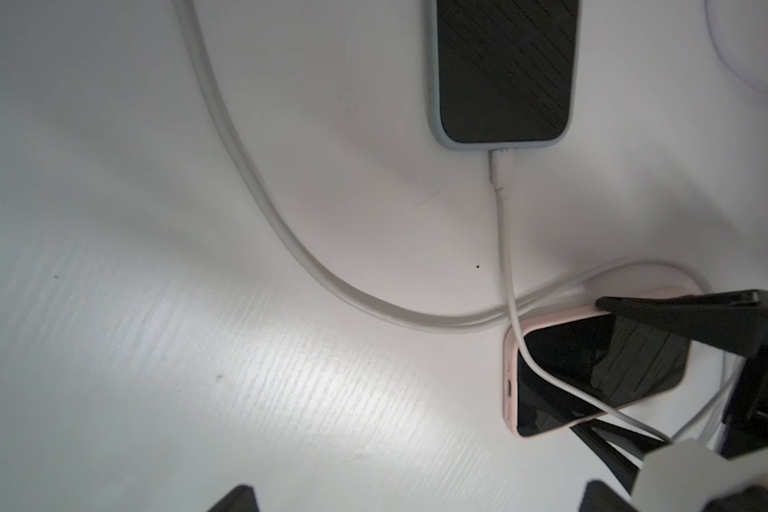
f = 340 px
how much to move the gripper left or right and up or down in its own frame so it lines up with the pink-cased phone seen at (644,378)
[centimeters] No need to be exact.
right: 16 centimeters / down: 7 centimeters

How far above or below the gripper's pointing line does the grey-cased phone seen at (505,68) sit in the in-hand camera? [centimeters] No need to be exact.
up: 11 centimeters

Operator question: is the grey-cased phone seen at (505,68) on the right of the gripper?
yes

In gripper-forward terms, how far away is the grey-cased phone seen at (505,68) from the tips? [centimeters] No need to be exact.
12 centimeters

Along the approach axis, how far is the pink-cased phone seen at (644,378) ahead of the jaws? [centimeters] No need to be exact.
13 centimeters

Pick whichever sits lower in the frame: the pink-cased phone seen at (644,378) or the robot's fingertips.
the robot's fingertips

